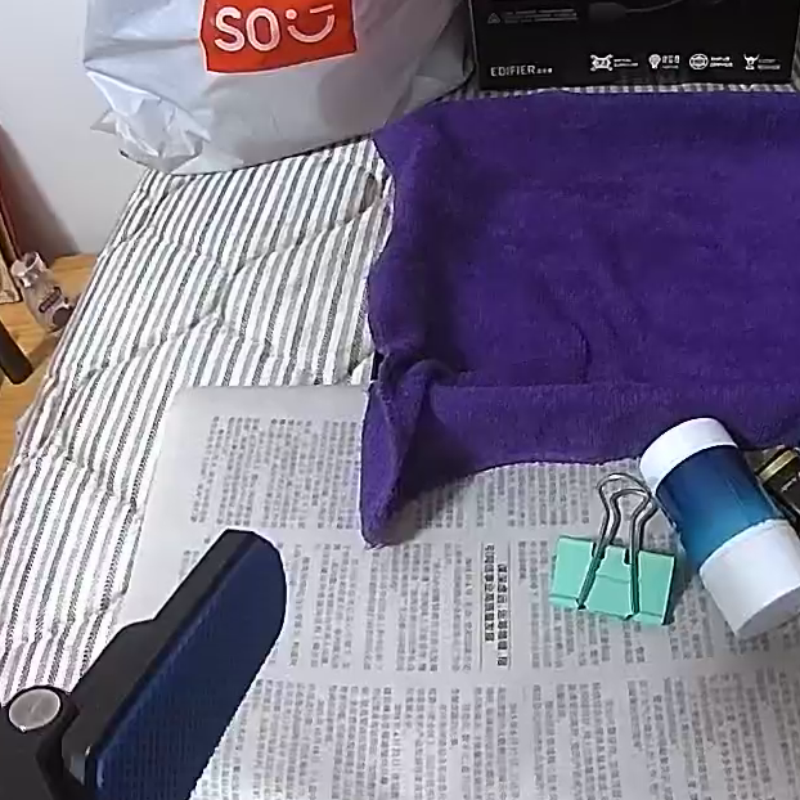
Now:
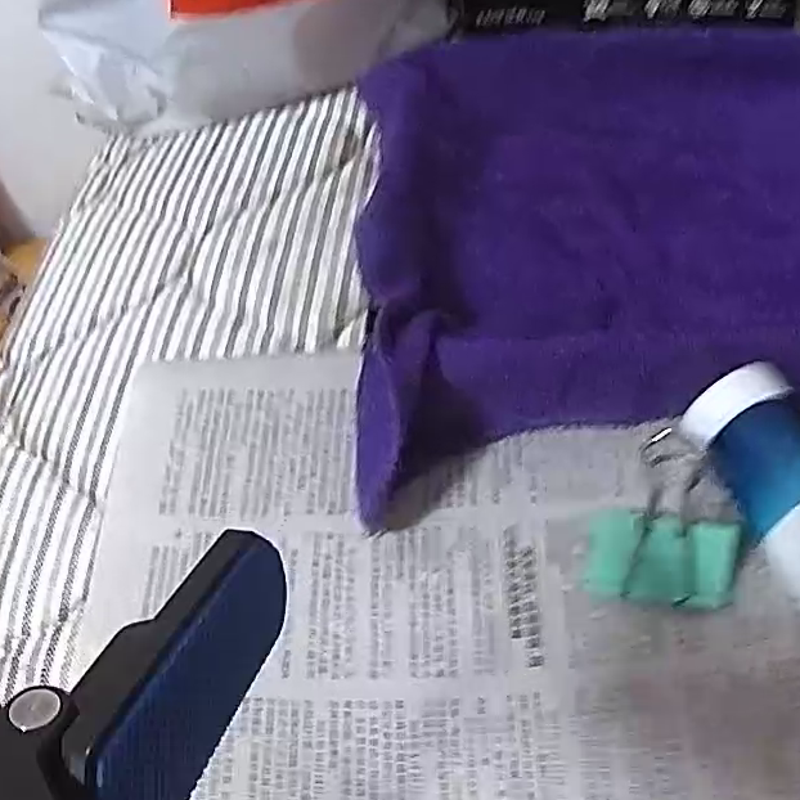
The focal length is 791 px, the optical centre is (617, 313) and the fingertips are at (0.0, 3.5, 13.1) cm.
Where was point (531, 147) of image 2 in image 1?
[532, 203]
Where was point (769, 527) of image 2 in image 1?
[703, 560]
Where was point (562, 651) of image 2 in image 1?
[526, 653]
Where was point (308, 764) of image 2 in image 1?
[307, 737]
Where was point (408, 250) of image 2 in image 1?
[412, 304]
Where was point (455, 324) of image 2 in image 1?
[449, 372]
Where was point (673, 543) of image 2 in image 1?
[621, 567]
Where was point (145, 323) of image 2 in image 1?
[182, 351]
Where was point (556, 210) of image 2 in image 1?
[550, 265]
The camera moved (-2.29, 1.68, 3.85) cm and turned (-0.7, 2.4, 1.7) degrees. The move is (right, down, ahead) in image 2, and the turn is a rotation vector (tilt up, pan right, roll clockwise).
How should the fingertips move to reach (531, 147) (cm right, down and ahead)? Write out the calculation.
Match in image 1: (532, 203)
Lens distortion: small
Corrected for the turn = (532, 203) rotated by (0.7, -2.4, -1.7) degrees = (495, 196)
Disparity in y = 196 − 147 = 49 px
Pixels from centre = 196 − 313 = -117 px
Depth = (focal length × move down − pixels from centre × move ahead) / disparity = (791 × 1.68 − (-117) × 3.85) / 49 = (1328.88 − (-450.45)) / 49 = 1779.33 / 49 = 36.3 cm
Right of the camera ≈ -4.0 cm
Down from the camera ≈ -7.8 cm
Offset = (right, down, depth) − fingertips = (-4.0, -7.8, 36.3) − (0.0, 3.5, 13.1) = (-4.0, -11.3, 23.2) cm
Between the fingers? no
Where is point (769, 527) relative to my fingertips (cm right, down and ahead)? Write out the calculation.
Match in image 1: (703, 560)
Lens distortion: small
Corrected for the turn = (703, 560) rotated by (0.7, -2.4, -1.7) degrees = (676, 546)
Disparity in x = 676 − 769 = -93 px
Pixels from centre = 676 − 617 = 59 px
Depth = (focal length × move right − pixels from centre × move ahead) / disparity = (791 × (-2.29) − 59 × 3.85) / (-93) = (-1811.39 − 227.15) / (-93) = -2038.54 / (-93) = 21.9 cm
Right of the camera ≈ 4.4 cm
Down from the camera ≈ 6.2 cm
Offset = (right, down, depth) − fingertips = (4.4, 6.2, 21.9) − (0.0, 3.5, 13.1) = (4.4, 2.7, 8.8) cm
Between the fingers? no
